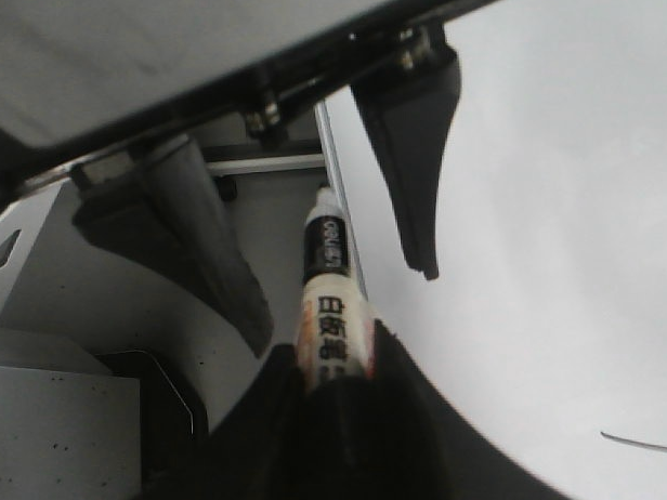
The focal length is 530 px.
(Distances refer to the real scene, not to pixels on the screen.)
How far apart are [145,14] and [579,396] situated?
1.089 ft

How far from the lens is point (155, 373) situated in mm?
940

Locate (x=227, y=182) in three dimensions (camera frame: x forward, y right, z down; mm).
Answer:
(1285, -255, -164)

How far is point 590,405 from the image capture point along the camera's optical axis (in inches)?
12.79

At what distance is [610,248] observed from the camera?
1.096 ft

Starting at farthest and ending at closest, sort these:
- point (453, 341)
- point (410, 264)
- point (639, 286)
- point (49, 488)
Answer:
point (49, 488)
point (453, 341)
point (639, 286)
point (410, 264)

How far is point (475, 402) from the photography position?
0.38 metres

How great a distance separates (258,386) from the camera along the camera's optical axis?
0.303ft

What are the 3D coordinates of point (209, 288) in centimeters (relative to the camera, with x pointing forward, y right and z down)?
(15.0, -3.5, 1.1)

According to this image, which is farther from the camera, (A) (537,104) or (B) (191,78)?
(A) (537,104)

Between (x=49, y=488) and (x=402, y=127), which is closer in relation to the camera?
(x=402, y=127)

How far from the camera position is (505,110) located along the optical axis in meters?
0.41

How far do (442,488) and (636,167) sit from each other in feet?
1.08

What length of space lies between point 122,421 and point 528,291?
0.66m

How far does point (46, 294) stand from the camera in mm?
1151

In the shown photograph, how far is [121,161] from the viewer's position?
0.382 feet

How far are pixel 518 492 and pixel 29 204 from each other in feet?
1.45

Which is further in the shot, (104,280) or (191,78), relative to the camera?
(104,280)

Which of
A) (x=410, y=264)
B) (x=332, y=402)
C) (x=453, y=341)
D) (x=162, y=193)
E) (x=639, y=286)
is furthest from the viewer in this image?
(x=453, y=341)

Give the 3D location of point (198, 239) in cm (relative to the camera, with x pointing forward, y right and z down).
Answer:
(14.0, -3.5, -0.3)

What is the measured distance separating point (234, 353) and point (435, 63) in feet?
3.55

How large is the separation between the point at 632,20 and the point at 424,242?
0.28 m

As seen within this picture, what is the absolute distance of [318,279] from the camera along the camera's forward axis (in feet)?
0.43
